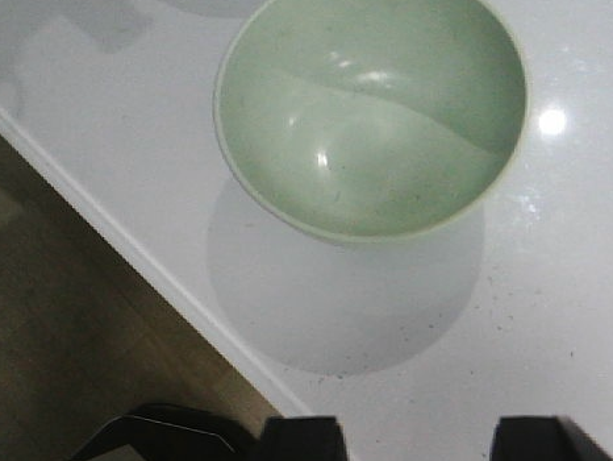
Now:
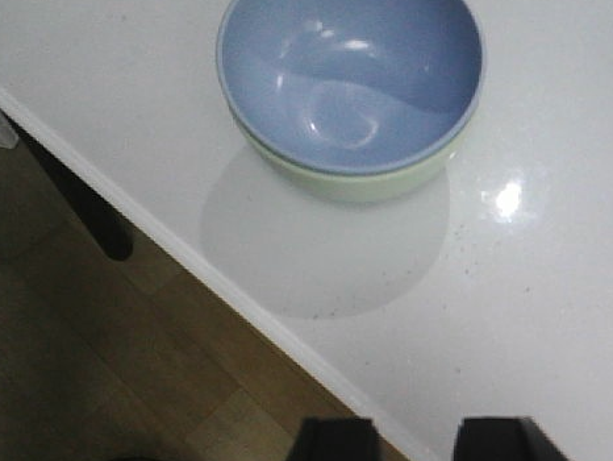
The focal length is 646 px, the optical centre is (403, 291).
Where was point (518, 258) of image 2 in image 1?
[562, 312]
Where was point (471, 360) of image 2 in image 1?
hidden
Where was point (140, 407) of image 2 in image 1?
[167, 353]
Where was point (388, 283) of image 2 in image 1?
[408, 339]
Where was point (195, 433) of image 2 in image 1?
[221, 382]
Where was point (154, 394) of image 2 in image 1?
[181, 340]
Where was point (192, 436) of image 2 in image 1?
[219, 384]
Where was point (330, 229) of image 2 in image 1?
[343, 270]
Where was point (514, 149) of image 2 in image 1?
[564, 171]
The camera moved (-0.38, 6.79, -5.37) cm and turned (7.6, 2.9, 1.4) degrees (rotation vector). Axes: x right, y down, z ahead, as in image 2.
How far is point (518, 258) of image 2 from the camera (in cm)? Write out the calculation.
In image 1: (562, 312)
Lens distortion: small
Without the rotation = (562, 312) rotated by (-7.6, -2.9, -1.4) degrees = (531, 394)
Shift in y = 394 - 258 = 136 px
Pixels from centre = 394 - 291 = 103 px
Depth = (focal length * move down - pixels from centre * move ahead) / shift = (646 * 6.79 - 103 * (-5.37)) / 136 = (4386.34 - (-553.11)) / 136 = 4939.45 / 136 = 36.3 cm
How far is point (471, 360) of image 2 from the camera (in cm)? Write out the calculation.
In image 1: hidden, so can't triangulate
Depth ~ 33.7 cm
